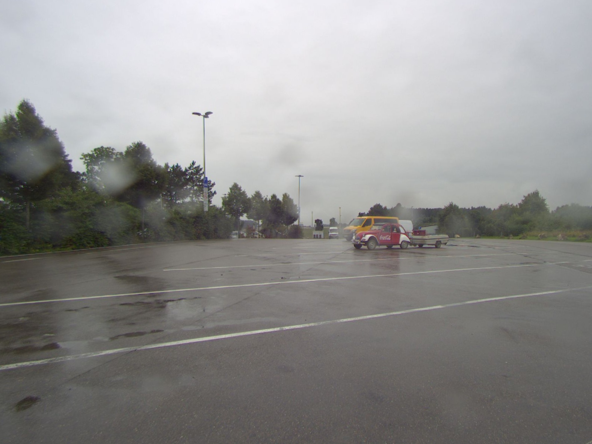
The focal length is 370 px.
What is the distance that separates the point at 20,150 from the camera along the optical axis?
15.7 m

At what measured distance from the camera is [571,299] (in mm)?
7760

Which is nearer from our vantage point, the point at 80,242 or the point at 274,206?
the point at 80,242

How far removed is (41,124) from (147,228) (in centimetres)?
852

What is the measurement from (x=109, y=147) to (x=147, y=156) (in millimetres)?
39623

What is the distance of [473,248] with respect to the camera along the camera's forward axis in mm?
21600

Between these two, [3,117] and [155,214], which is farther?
[155,214]

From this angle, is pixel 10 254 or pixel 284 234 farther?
pixel 284 234

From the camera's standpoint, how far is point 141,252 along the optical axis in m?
15.9

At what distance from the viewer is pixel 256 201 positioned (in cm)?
4272

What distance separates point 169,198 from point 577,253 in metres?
50.8

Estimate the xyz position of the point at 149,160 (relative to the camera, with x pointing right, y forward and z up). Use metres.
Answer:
(-9.50, 23.93, 3.84)

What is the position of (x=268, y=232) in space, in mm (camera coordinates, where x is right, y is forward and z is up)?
(-3379, 45942, -1298)

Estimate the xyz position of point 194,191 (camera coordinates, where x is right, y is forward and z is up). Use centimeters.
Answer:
(-1762, 6384, 514)

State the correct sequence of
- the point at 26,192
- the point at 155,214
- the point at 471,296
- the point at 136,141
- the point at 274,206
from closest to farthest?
1. the point at 471,296
2. the point at 26,192
3. the point at 136,141
4. the point at 155,214
5. the point at 274,206

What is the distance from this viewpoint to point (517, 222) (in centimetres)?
7021

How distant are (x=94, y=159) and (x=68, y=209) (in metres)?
44.5

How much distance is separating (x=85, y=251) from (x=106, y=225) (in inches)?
73.0

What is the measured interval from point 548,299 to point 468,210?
73.4 metres

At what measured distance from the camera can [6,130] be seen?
1602 cm

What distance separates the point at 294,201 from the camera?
54.8 metres

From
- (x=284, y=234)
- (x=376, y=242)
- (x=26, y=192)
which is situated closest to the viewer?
(x=26, y=192)

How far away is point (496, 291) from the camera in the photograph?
802 centimetres
